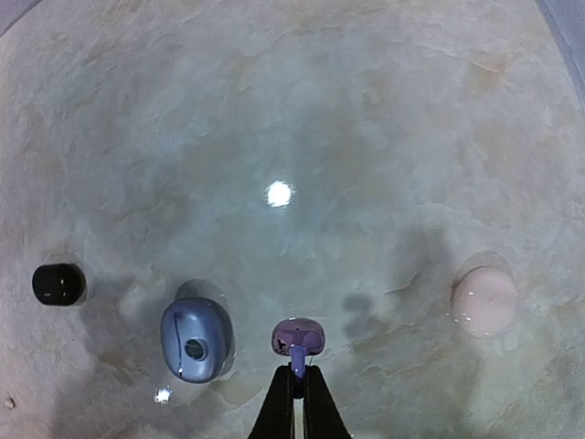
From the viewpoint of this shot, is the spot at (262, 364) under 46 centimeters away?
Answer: yes
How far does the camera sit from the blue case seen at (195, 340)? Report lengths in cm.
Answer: 19.0 centimeters
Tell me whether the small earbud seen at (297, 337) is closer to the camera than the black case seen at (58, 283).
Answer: yes
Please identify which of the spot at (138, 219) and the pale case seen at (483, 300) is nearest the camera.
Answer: the pale case seen at (483, 300)
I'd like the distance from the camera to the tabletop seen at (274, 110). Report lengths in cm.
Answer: 21.4 centimeters
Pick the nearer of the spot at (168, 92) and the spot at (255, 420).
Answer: the spot at (255, 420)
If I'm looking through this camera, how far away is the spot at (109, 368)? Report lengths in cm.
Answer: 23.2 centimeters
